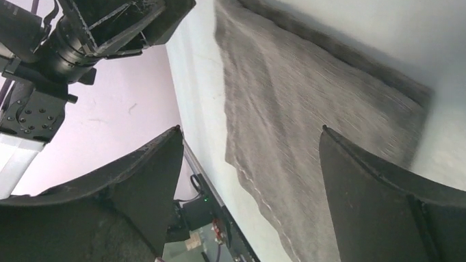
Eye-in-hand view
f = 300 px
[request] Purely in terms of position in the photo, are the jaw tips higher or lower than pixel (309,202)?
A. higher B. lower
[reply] A
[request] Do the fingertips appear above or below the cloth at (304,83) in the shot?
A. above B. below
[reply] B
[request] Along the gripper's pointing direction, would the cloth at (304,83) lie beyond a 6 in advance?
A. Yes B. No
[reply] B
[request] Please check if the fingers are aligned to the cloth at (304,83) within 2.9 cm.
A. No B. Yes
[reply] A
